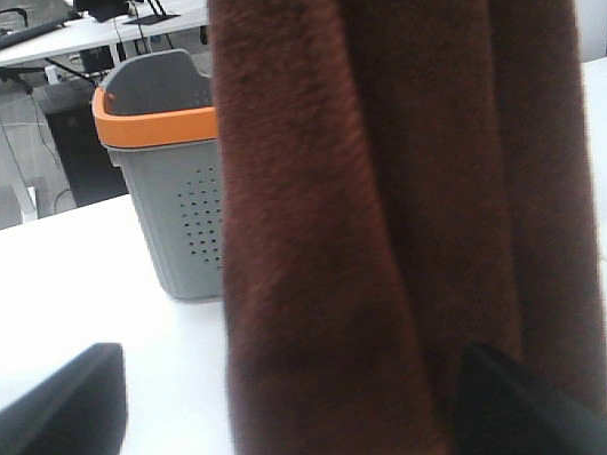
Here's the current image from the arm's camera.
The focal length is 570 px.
What is the current distance between the fingertips and the dark brown towel at <408, 223>, in inches? 1.6
